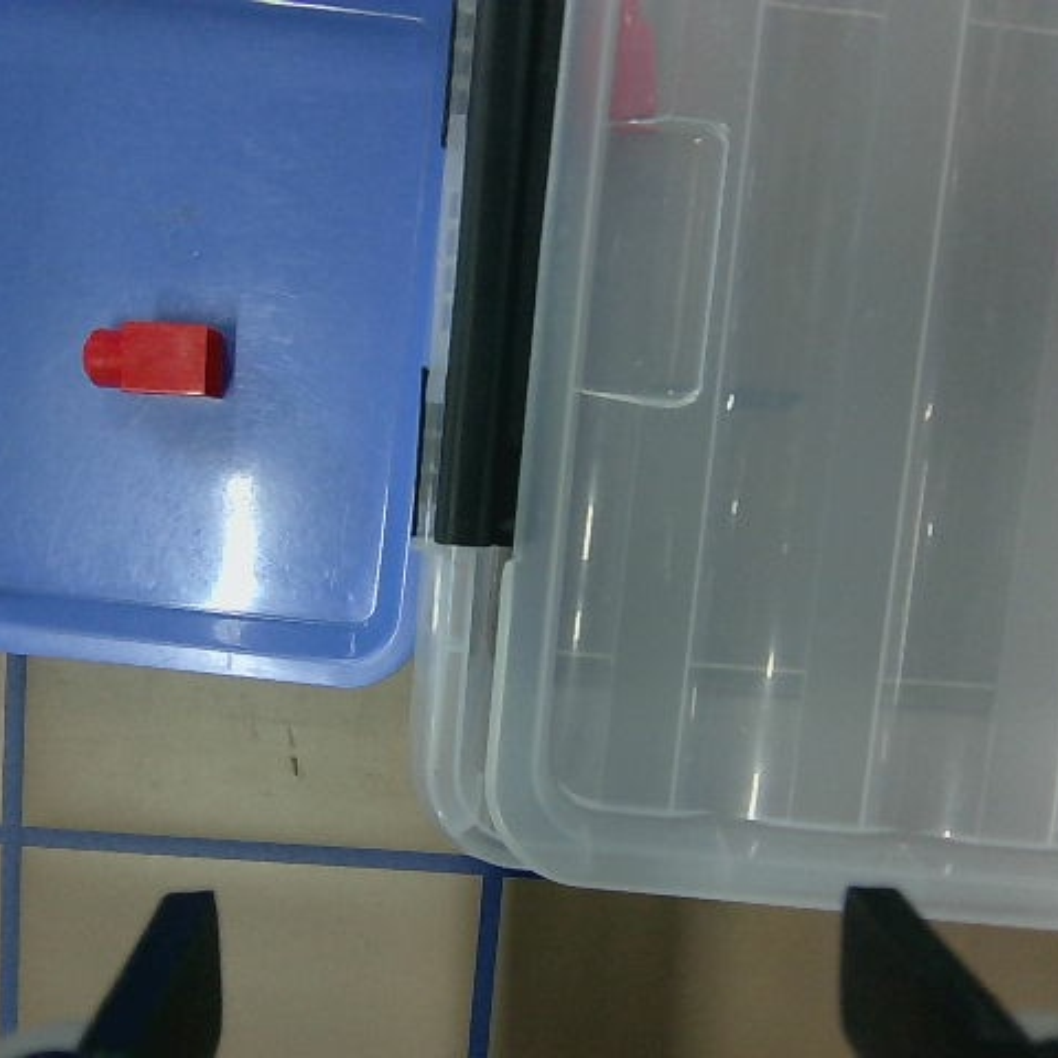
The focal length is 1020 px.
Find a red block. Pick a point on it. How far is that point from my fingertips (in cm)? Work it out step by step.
Where the fingertips would meet: pixel (536, 899), depth ≈ 16.0 cm
Red block: pixel (157, 358), depth ≈ 45.7 cm
Ahead = object depth − fingertip depth = 45.7 − 16.0 = 29.7 cm
Right of the fingertips ≈ -14.8 cm
Down from the fingertips ≈ -13.5 cm
Total distance = √(ahead² + right² + down²) = √(29.7² + (-14.8)² + (-13.5)²) = 35.8 cm
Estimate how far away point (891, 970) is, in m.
0.129
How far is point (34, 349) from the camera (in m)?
0.486
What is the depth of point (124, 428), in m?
0.490
